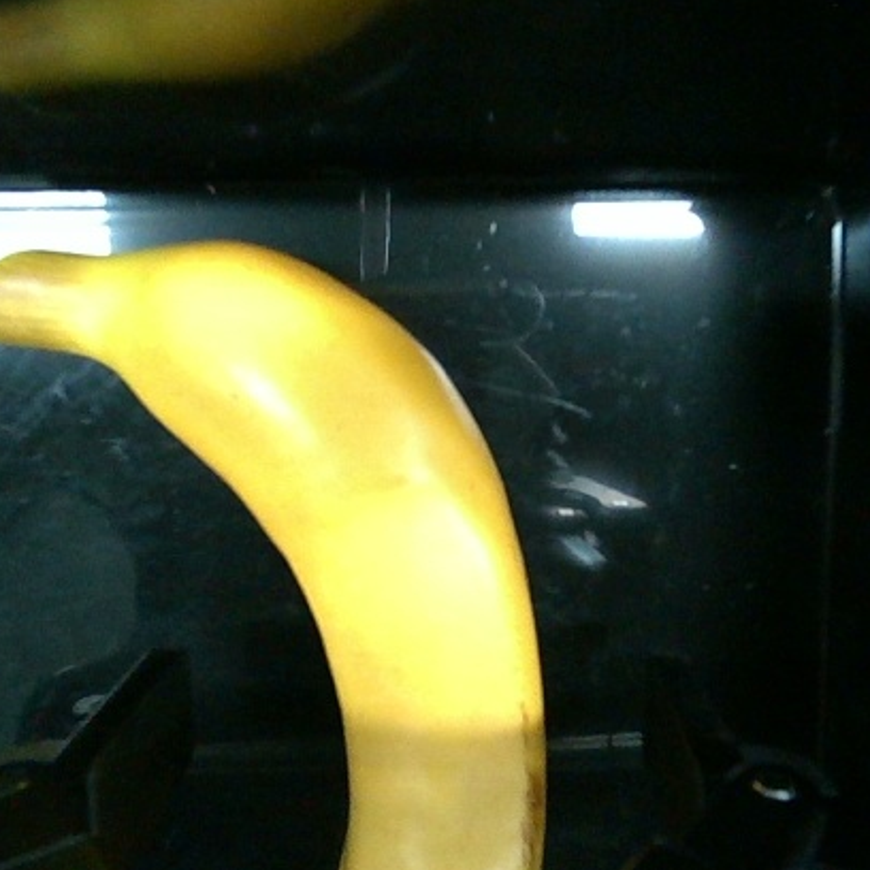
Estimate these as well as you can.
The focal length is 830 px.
1. distance gripper fingertips→the banana located at (284, 378)?
(1) 3.8cm
(2) 1.8cm
(3) 7.9cm
3
